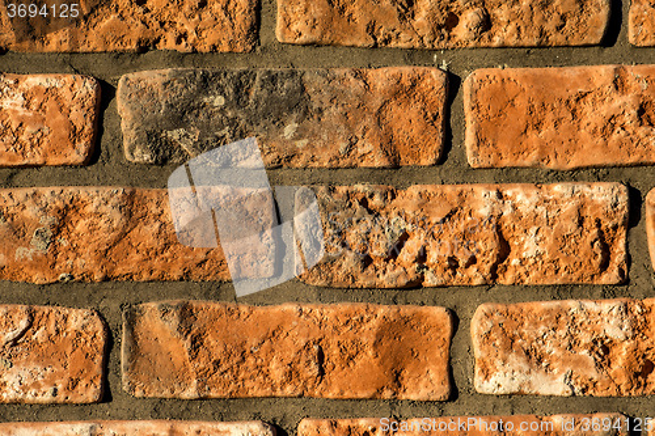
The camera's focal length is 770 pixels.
Operator: Less than 400 millimetres between the lens and pixel [149, 38]? True or false?
Robot: False
Operator: What depth would a depth sensor at the camera report for the brick near [287, 114] (mm)? A rough figure will do.
Robot: 519
Operator: Along the viewing direction, how far away is the weathered brick near [287, 351] (mm)? A rough figure will do.
Robot: 519
